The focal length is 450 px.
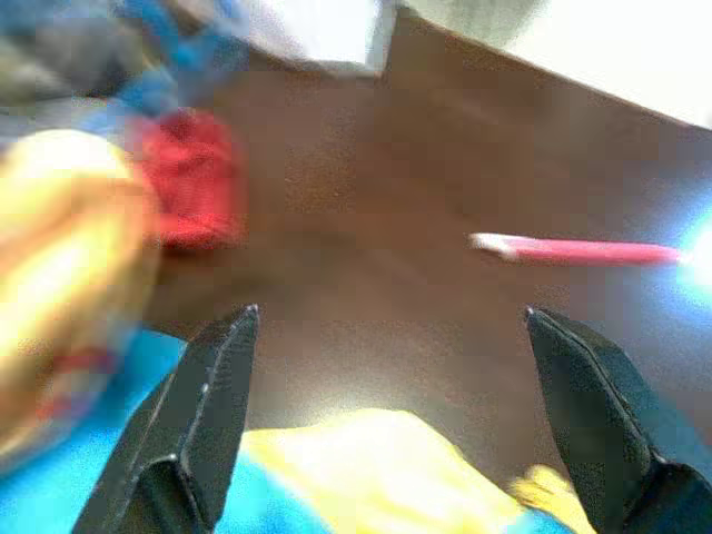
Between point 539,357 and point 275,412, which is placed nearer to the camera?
point 539,357

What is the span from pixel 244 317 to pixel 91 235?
9.7cm

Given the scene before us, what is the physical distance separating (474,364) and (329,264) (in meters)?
0.106

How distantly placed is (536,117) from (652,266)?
0.573 ft

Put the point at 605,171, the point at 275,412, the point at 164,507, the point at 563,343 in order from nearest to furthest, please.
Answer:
the point at 164,507
the point at 563,343
the point at 275,412
the point at 605,171

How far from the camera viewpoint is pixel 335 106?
0.402 m

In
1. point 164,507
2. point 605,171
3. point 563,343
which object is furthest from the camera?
point 605,171

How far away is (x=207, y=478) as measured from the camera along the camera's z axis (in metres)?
0.071

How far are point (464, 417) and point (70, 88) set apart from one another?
333mm

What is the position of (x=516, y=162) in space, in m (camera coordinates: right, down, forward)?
(0.124, -0.076, 0.352)

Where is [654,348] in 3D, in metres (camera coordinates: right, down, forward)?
(0.163, 0.049, 0.246)

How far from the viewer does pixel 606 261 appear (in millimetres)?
285

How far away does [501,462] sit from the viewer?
20.7 cm

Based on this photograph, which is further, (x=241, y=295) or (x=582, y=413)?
(x=241, y=295)

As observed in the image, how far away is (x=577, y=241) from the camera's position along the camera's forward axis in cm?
29.6

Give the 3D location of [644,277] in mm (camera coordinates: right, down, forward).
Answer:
(177, 11, 276)

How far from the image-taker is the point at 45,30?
288 millimetres

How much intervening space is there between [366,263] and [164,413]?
219mm

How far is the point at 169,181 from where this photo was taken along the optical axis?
298 millimetres

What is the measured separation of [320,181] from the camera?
1.099 feet

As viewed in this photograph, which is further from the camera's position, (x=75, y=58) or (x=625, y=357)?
(x=75, y=58)

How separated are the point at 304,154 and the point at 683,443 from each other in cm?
32.4

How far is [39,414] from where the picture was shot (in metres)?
0.176
